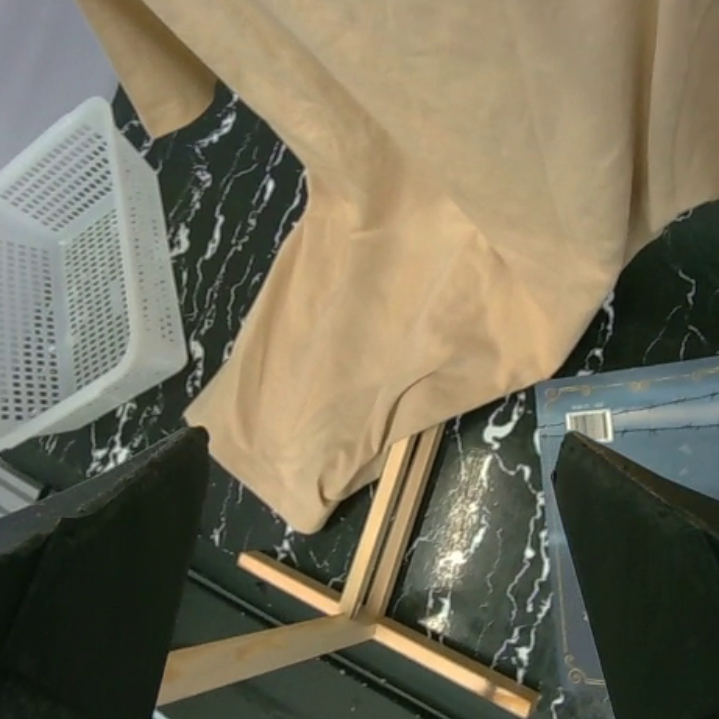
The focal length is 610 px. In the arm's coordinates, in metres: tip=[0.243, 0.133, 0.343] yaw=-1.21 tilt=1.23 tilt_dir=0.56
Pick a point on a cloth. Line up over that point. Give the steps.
Cloth: at (498, 136)
Spot straight below the gripper: (610, 511)
Gap right in the picture ≈ 0.000 m
Gap up in the picture ≈ 0.172 m
Picture right, in the arm's axes = (cos(yaw), sin(yaw)) = (cos(-1.21), sin(-1.21)) = (0.353, -0.936)
Picture up, in the arm's axes = (-sin(yaw), cos(yaw)) = (0.936, 0.353)
Move = gap right × picture right + gap up × picture up = 0.000 × (0.353, -0.936) + 0.172 × (0.936, 0.353) = (0.161, 0.061) m
Goal = tip + move = (0.243, 0.133) + (0.161, 0.061) = (0.404, 0.194) m
Length of the move = √(0.161² + 0.061²) = 0.172 m
Already lined up (within 0.02 m)? 0.172 ≥ 0.02, so no
